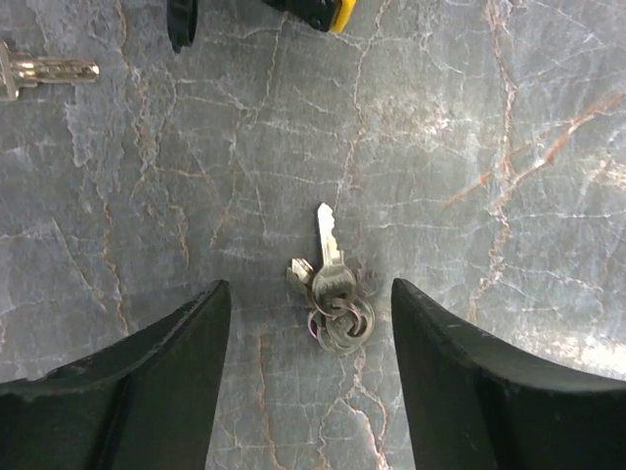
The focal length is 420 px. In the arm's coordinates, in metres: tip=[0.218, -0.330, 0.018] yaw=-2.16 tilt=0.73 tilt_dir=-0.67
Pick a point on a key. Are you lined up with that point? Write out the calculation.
Key: at (13, 72)
Where the gripper would land if lowered straight down: (308, 285)
Gap right in the picture ≈ -0.092 m
Gap up in the picture ≈ 0.072 m
Picture right, in the arm's axes = (cos(yaw), sin(yaw)) = (cos(-2.16), sin(-2.16)) = (-0.556, -0.831)
Picture up, in the arm's axes = (-sin(yaw), cos(yaw)) = (0.831, -0.556)
Move = gap right × picture right + gap up × picture up = -0.092 × (-0.556, -0.831) + 0.072 × (0.831, -0.556) = (0.111, 0.036) m
New position = tip + move = (0.218, -0.330) + (0.111, 0.036) = (0.329, -0.294) m
Distance to move = √(0.111² + 0.036²) = 0.117 m
Lined up (within 0.02 m)? 0.117 ≥ 0.02, so no
